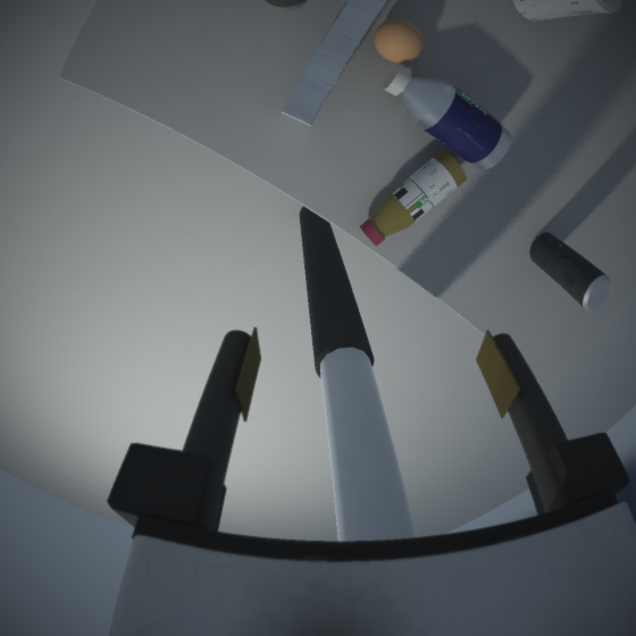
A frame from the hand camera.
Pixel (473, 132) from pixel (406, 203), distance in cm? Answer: 11 centimeters.
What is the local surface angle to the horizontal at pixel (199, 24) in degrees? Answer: 0 deg.
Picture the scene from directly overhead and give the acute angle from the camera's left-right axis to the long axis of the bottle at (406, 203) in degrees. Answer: 43 deg.
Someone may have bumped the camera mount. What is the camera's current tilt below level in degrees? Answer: 53 deg.
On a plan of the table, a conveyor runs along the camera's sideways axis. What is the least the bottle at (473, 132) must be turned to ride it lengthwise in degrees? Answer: 26 deg.
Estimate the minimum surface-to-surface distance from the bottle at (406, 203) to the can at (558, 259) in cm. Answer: 17 centimeters.
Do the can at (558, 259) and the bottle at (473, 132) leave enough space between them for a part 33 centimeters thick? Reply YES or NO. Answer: NO.
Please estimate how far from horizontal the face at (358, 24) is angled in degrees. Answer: 0 deg.
